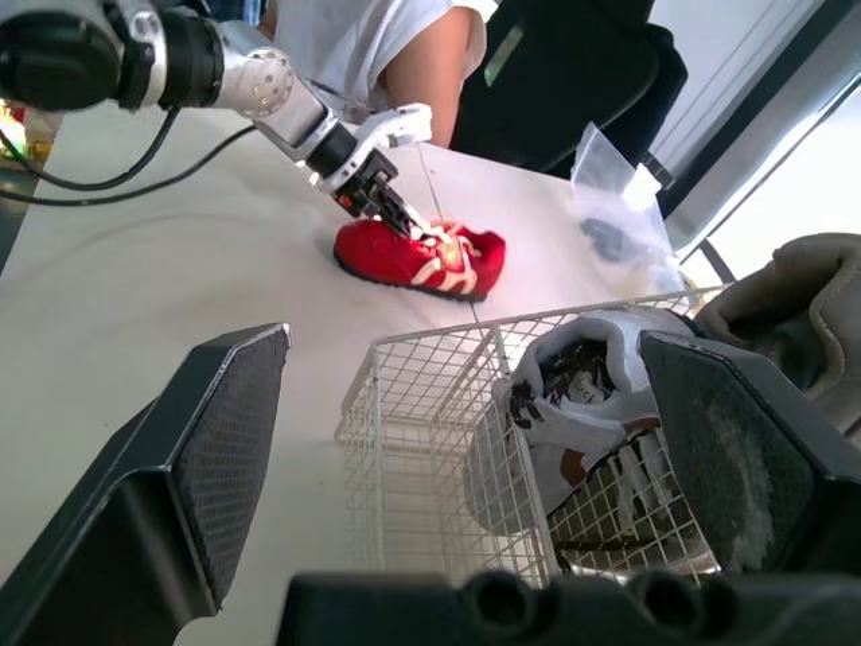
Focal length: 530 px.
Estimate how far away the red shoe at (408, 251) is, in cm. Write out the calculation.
Real span ≈ 16.1 cm
Opposite edges: (338, 236), (501, 271)
Span in the image = √((501 - 338)² + (271 - 236)²) = 167 px
Distance from the camera = focal length × real span / span in the image = 530 × 16.1 / 167 = 51.1 cm
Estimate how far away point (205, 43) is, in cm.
35.2
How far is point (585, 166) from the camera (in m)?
0.78
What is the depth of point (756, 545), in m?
0.07
